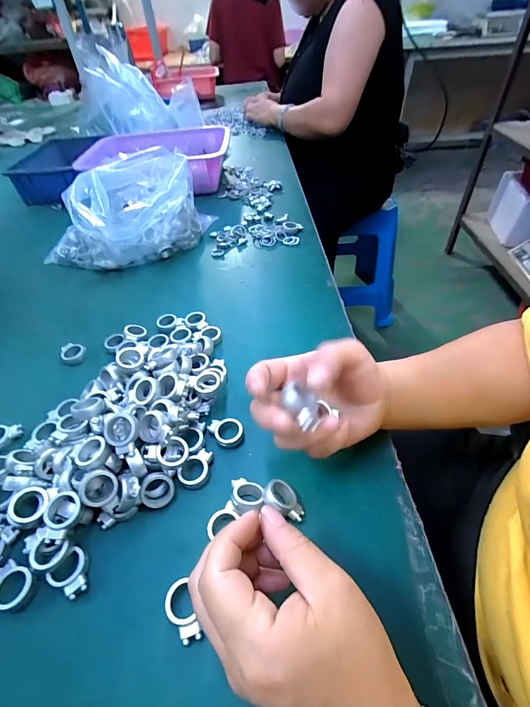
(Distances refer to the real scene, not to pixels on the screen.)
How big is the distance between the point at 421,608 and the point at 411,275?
67.25 inches

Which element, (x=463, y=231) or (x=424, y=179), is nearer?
(x=463, y=231)

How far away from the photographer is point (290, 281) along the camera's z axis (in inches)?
19.48

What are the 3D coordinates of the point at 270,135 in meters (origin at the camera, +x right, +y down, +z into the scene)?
(0.015, -0.635, 0.985)

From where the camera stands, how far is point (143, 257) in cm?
53.1

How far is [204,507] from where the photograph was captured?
0.891 feet

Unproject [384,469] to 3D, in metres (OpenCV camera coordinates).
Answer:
(0.100, 0.097, 0.283)

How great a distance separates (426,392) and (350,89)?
0.853 metres

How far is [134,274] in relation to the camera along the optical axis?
0.528 metres

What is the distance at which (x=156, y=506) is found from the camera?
10.54 inches

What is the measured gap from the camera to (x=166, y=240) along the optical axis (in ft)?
1.762

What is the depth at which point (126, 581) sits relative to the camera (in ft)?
0.787

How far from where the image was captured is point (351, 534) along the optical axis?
25.1 cm

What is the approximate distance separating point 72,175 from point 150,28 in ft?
4.800

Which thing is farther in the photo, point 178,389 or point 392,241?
point 392,241

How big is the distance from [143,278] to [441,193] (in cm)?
220.2

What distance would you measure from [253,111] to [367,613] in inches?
46.43

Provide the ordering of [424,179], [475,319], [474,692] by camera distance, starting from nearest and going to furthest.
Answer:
1. [474,692]
2. [475,319]
3. [424,179]

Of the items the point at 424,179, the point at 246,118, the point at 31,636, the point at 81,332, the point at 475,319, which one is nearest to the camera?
the point at 31,636

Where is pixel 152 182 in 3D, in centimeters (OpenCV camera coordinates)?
(-19.2, -29.1, 57.6)

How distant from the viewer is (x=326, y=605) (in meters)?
0.160

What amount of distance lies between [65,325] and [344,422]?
0.412m

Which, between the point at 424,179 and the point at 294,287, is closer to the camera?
the point at 294,287
